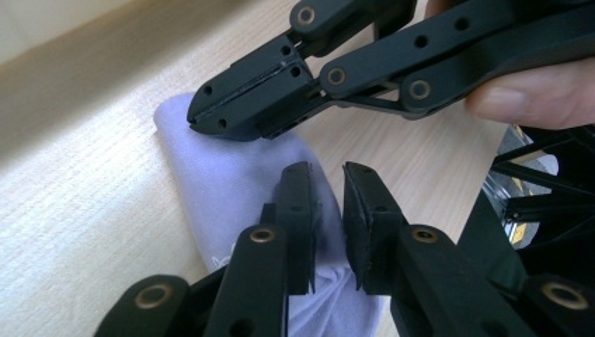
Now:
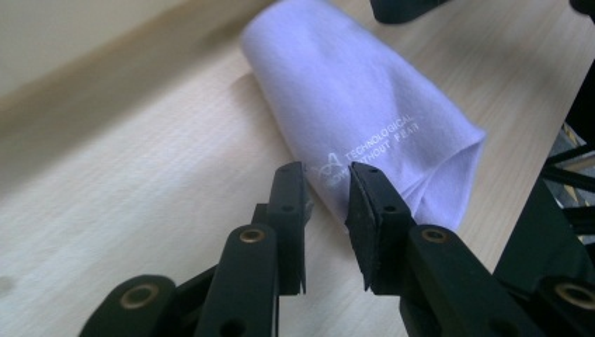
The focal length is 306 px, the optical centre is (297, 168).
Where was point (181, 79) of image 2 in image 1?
[64, 127]
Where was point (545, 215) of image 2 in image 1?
[484, 230]
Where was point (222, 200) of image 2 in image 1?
[117, 270]
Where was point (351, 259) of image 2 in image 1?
hidden
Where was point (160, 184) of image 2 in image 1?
[34, 260]
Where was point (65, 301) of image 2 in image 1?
out of view
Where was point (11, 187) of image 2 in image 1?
out of view
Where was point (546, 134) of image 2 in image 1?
[483, 158]
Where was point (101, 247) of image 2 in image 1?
out of view
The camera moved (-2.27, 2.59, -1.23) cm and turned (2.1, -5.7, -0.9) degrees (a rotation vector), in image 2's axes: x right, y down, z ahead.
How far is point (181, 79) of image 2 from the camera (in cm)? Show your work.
Match in image 1: (64, 127)
Lens distortion: small
Without the rotation = (64, 127) rotated by (-2.1, 5.7, 0.9) degrees = (110, 138)
Parallax in x = 110 - 181 = -71 px
Pixels from centre = 110 - 297 = -187 px
Depth = (focal length * move right - pixels from centre * move ahead) / parallax = (306 * (-2.27) - (-187) * (-1.23)) / (-71) = (-694.62 - 230.01) / (-71) = -924.63 / (-71) = 13.0 cm
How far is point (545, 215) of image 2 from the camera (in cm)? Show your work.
Match in image 1: (484, 230)
Lens distortion: small
Without the rotation = (484, 230) rotated by (-2.1, 5.7, 0.9) degrees = (529, 250)
Parallax in y = 250 - 215 = 35 px
Pixels from centre = 250 - 168 = 82 px
Depth = (focal length * move down - pixels from centre * move ahead) / parallax = (306 * 2.59 - 82 * (-1.23)) / 35 = (792.54 - (-100.86)) / 35 = 893.4 / 35 = 25.5 cm
